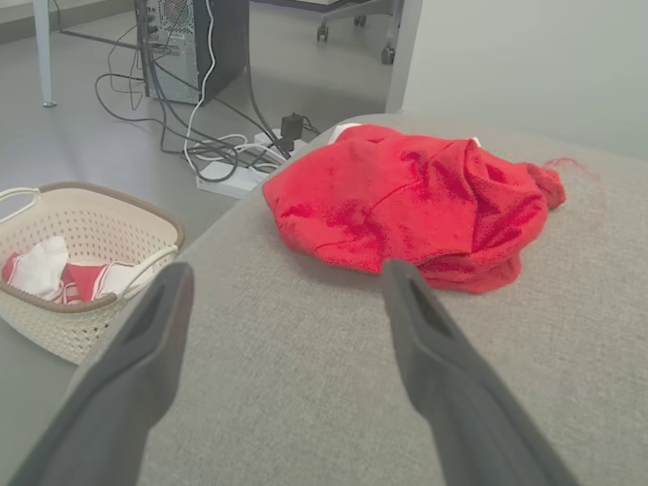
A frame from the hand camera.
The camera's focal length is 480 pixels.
The distance from the camera to point (164, 484) is 218 mm.
In camera coordinates, the garment near (412, 205) has a depth of 297 mm.
Point (329, 286) has a depth from the camera of 312 mm.
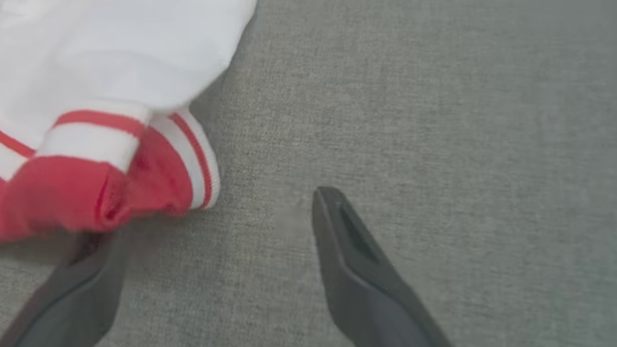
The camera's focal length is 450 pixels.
The distance from the camera to point (422, 54) is 172 mm.
In camera coordinates, the white sleeve near (108, 36) has a depth of 145 mm.
Point (399, 45) has a depth from the camera of 173 mm.
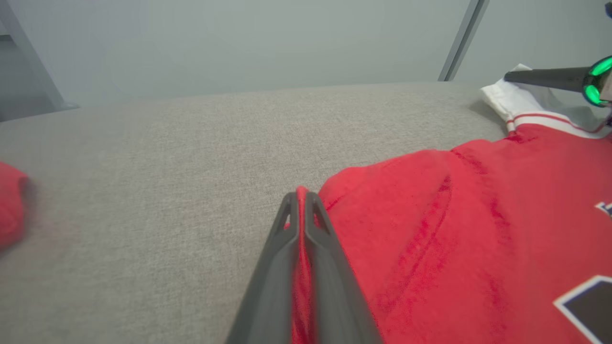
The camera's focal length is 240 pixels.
The distance from the camera to point (267, 261) is 69 mm.
In camera coordinates, the white sleeve near (512, 98) has a depth of 236 mm.
Point (150, 39) has a depth from the camera of 430 mm.
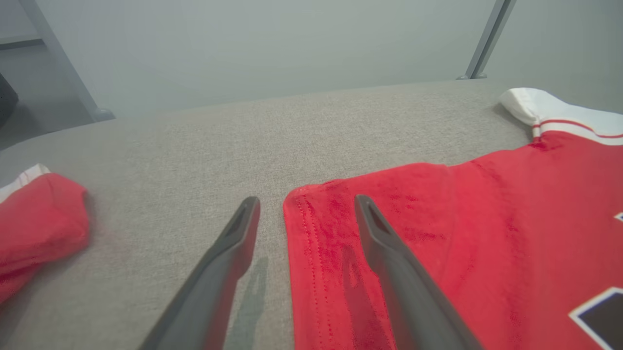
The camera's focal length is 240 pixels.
The distance from the camera to point (467, 57) is 644 mm.
In camera coordinates, the pale wall near (243, 48) has a depth of 492 mm.
Point (303, 336) has a depth from the camera of 113 mm.
